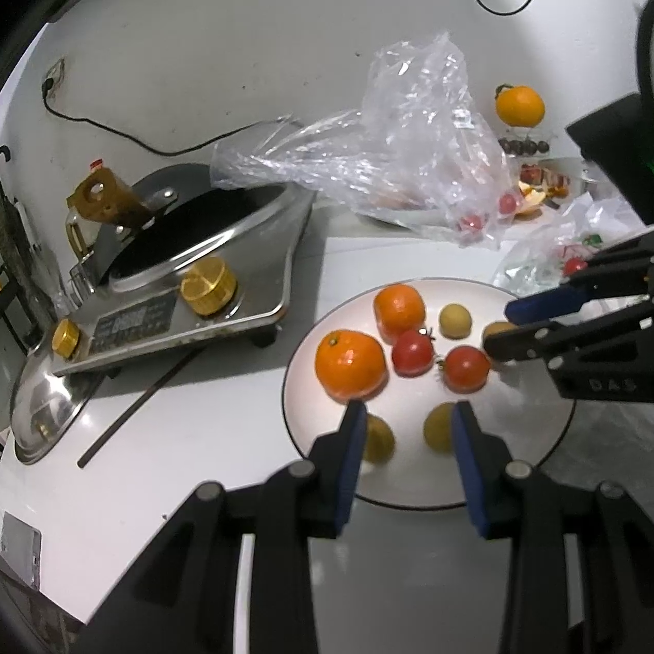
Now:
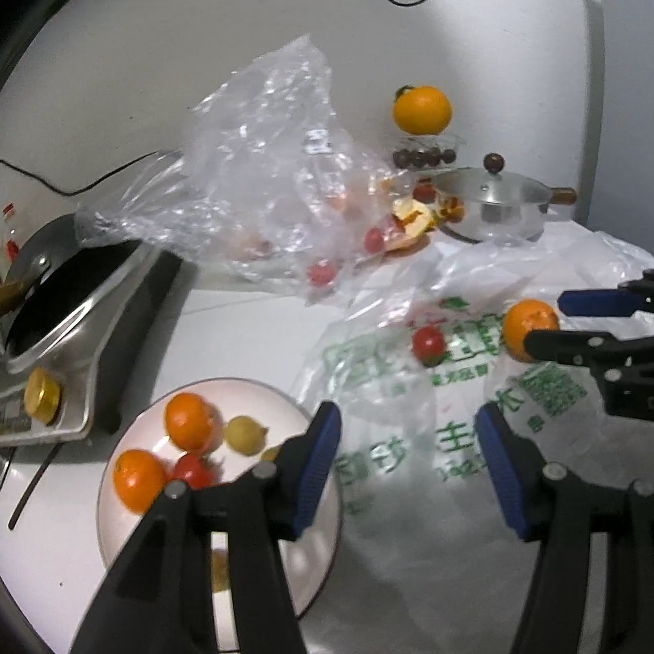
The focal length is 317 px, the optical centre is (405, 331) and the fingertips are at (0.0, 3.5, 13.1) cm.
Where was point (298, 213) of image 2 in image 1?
[451, 173]
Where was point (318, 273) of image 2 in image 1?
[470, 222]
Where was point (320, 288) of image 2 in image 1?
[474, 234]
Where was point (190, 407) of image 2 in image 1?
[407, 294]
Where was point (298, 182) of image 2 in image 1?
[450, 148]
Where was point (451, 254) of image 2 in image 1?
[595, 204]
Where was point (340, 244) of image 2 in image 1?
[487, 201]
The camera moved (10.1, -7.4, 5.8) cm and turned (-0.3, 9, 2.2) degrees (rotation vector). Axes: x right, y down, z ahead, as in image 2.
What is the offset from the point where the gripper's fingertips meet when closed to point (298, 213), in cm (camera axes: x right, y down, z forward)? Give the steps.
In image 1: (451, 173)
Lens distortion: too large to triangulate
Depth: about 27.8 cm
Right of the camera: about -10.3 cm
Down from the camera: about -11.4 cm
Offset = (right, down, depth) - fingertips = (-10.3, -11.4, 27.8) - (0.0, 3.5, 13.1) = (-10.3, -14.9, 14.7) cm
Would closing now pinch that exact spot? no
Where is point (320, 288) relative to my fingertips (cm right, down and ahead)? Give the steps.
In image 1: (474, 234)
Lens distortion: small
With the camera's turn undone = (474, 234) rotated by (0.3, -9, -2.2) degrees = (420, 233)
Disparity in x = 420 - 320 = 100 px
Pixels from centre = 420 - 405 = 15 px
Depth = (focal length * move right - pixels from centre * move ahead) / disparity = (317 * 10.1 - 15 * 5.8) / 100 = (3201.7 - 87) / 100 = 3114.7 / 100 = 31.1 cm
Right of the camera: about -8.6 cm
Down from the camera: about -4.3 cm
Offset = (right, down, depth) - fingertips = (-8.6, -4.3, 31.1) - (0.0, 3.5, 13.1) = (-8.6, -7.8, 18.0) cm
Would closing now pinch that exact spot? no
